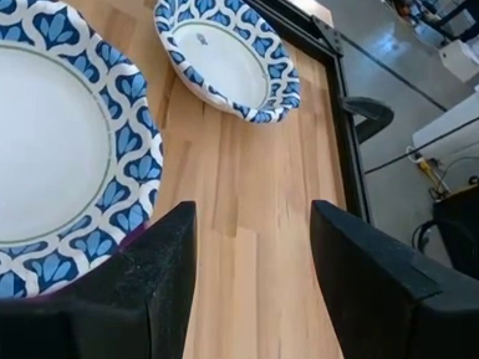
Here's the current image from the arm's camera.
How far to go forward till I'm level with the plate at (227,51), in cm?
around 39.5 centimeters
